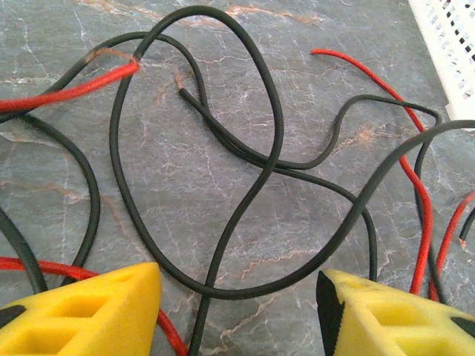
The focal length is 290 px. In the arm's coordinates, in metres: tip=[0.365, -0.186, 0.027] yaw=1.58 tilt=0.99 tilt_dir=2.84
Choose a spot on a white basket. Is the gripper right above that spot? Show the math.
White basket: at (446, 21)
Where the gripper would land: (223, 290)
Gap right in the image ≈ 0.180 m
Gap up in the image ≈ 0.208 m
Image right, in the arm's axes = (cos(yaw), sin(yaw)) = (cos(1.58), sin(1.58)) = (-0.009, 1.000)
Image up, in the arm's axes = (-sin(yaw), cos(yaw)) = (-1.000, -0.009)
Move = gap right × image right + gap up × image up = 0.180 × (-0.009, 1.000) + 0.208 × (-1.000, -0.009) = (-0.210, 0.178) m
Target = tip + move = (0.365, -0.186) + (-0.210, 0.178) = (0.155, -0.008) m
Distance to move = √((-0.210)² + 0.178²) = 0.275 m
Lined up (within 0.02 m)? 0.275 ≥ 0.02, so no
